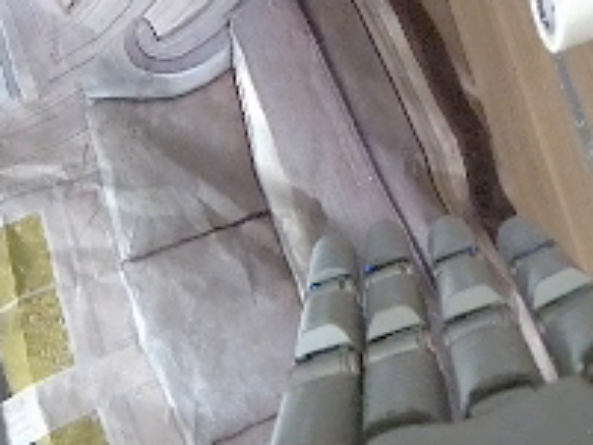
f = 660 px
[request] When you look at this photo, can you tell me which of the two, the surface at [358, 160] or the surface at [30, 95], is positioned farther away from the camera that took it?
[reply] surface at [30, 95]
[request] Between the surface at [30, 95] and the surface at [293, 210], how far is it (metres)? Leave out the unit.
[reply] 0.323
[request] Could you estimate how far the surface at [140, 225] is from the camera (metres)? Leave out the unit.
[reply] 0.640
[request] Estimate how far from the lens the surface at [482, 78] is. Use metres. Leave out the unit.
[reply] 0.588
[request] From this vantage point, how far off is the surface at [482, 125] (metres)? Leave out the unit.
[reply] 0.632
